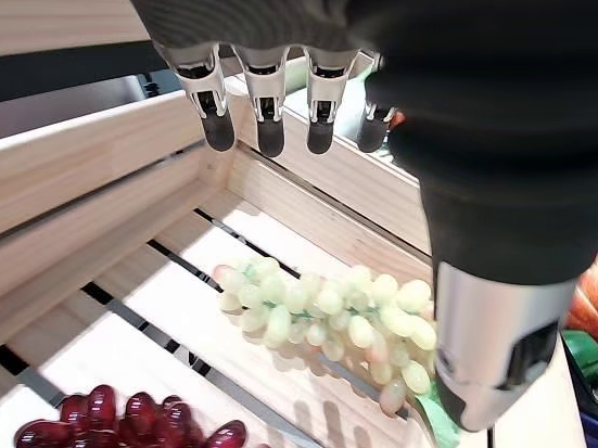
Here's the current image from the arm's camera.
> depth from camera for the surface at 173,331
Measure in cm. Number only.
27.5
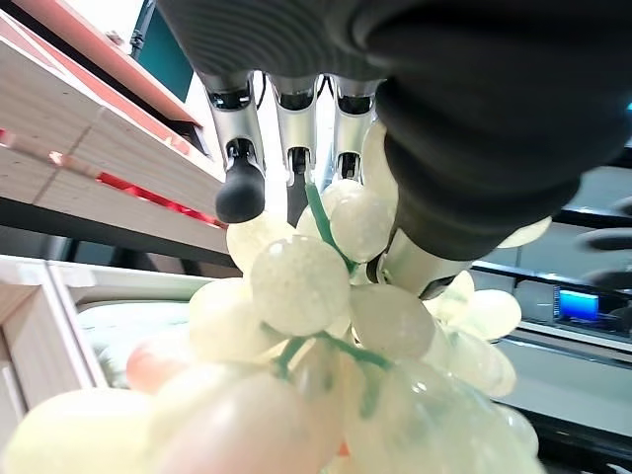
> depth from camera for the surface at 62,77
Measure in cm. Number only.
24.7
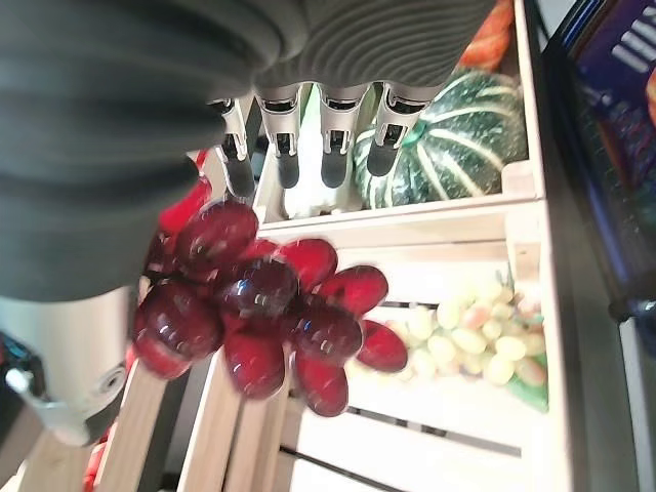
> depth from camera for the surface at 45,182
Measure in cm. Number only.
4.5
